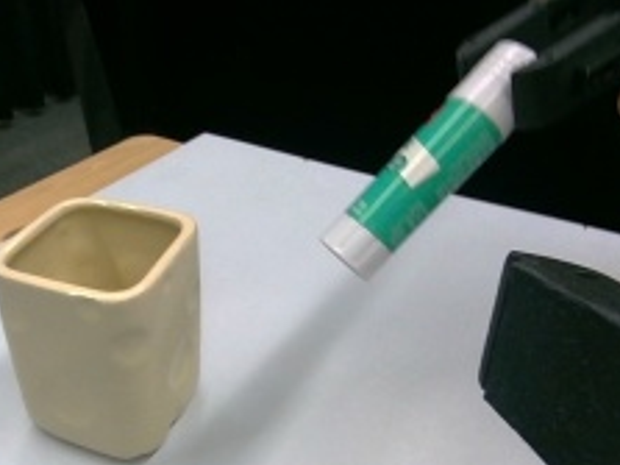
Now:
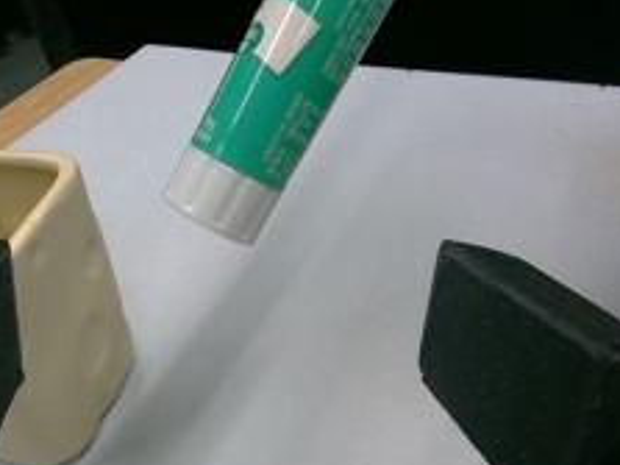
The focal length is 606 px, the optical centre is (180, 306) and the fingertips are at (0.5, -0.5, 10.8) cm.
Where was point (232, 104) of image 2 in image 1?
[375, 196]
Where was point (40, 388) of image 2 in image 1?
[139, 390]
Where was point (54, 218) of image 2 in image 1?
[180, 260]
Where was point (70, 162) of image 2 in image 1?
[191, 221]
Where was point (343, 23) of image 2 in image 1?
[452, 167]
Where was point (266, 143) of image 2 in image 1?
[394, 223]
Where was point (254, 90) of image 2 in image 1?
[392, 192]
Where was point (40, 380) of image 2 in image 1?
[146, 380]
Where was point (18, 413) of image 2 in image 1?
[110, 410]
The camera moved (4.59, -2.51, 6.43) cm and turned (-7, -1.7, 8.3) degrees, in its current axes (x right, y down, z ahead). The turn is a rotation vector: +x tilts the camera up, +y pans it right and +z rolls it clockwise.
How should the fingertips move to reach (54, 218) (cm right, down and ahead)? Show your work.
Same point in image 1: (180, 260)
Lens distortion: small
Without the rotation = (180, 260) rotated by (7, 1.7, -8.3) degrees = (186, 184)
Shift in x = 186 - 54 = 132 px
Pixels from centre = 186 - 180 = 6 px
Depth = (focal length * move right - pixels from centre * move ahead) / shift = (606 * 4.59 - 6 * 6.43) / 132 = (2781.54 - 38.58) / 132 = 2742.96 / 132 = 20.8 cm
Right of the camera = (x - centre x) * depth / focal length = (54 - 180) * 20.8 / 606 = -4.3 cm
Down from the camera = (y - centre y) * depth / focal length = (218 - 306) * 20.8 / 606 = -3.0 cm
From the fingertips = (right, down, depth) - fingertips = (-4.3, -3.0, 20.8) - (0.5, -0.5, 10.8) = (-4.8, -2.5, 10.0) cm
Is that point where the fingertips would close? no
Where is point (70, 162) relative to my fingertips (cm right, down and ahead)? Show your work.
Same point in image 1: (191, 221)
Lens distortion: small
Without the rotation = (191, 221) rotated by (7, 1.7, -8.3) degrees = (191, 142)
Shift in x = 191 - 70 = 121 px
Pixels from centre = 191 - 180 = 11 px
Depth = (focal length * move right - pixels from centre * move ahead) / shift = (606 * 4.59 - 11 * 6.43) / 121 = (2781.54 - 70.73) / 121 = 2710.81 / 121 = 22.4 cm
Right of the camera = (x - centre x) * depth / focal length = (70 - 180) * 22.4 / 606 = -4.1 cm
Down from the camera = (y - centre y) * depth / focal length = (162 - 306) * 22.4 / 606 = -5.3 cm
From the fingertips = (right, down, depth) - fingertips = (-4.1, -5.3, 22.4) - (0.5, -0.5, 10.8) = (-4.6, -4.8, 11.6) cm
Is that point where the fingertips would close? no
